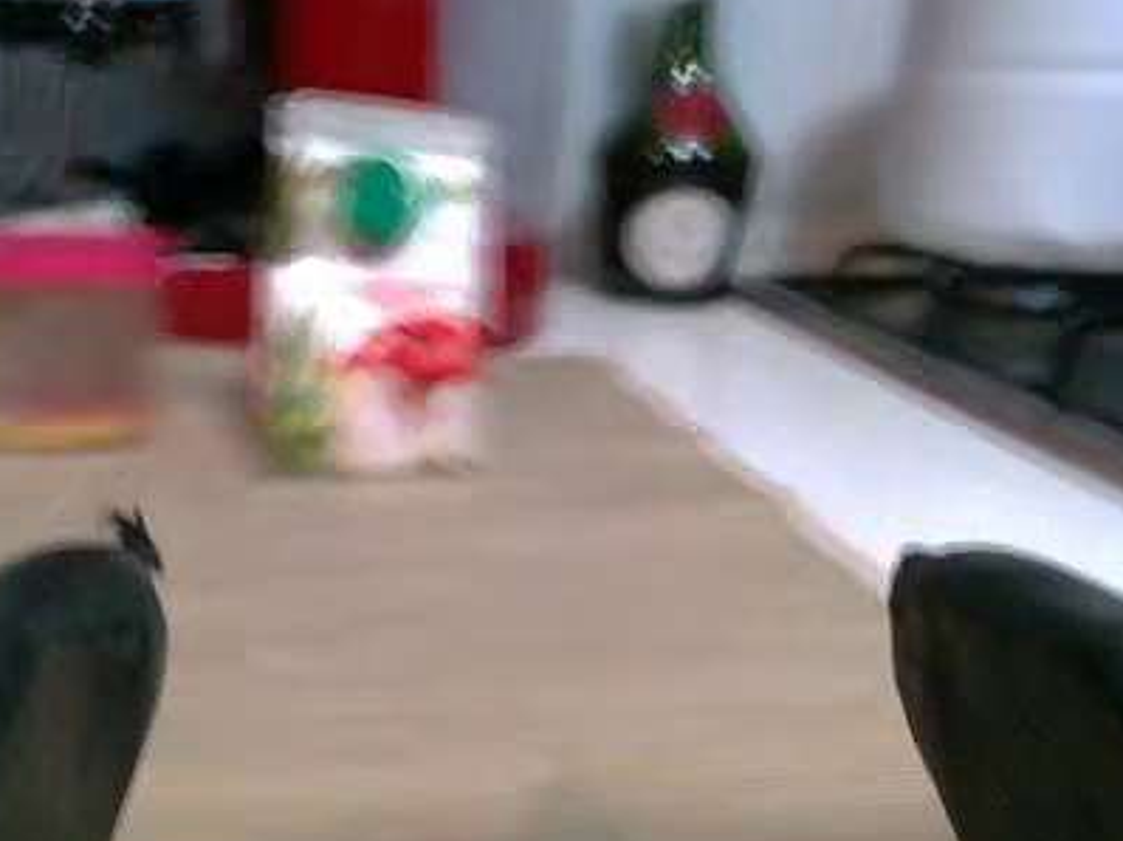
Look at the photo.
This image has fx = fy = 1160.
Would the small carton at x=373, y=337 appear on the right or left if this photo were shown unmirrored?
Answer: left
Moving the small carton at x=373, y=337 the least distance sideways to touch a side border, which border, left or right, would it touch?
Answer: left
